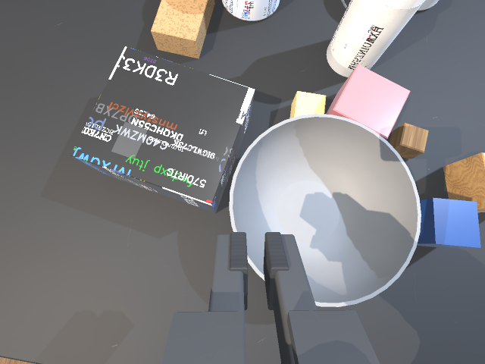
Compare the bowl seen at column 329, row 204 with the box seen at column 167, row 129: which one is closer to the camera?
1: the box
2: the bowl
1
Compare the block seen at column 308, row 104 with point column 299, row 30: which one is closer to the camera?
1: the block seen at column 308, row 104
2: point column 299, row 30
1
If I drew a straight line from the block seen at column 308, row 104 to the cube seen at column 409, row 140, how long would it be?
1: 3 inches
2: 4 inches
2
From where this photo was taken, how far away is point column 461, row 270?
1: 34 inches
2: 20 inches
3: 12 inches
3
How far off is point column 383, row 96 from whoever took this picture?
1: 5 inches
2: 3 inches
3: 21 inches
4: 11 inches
4
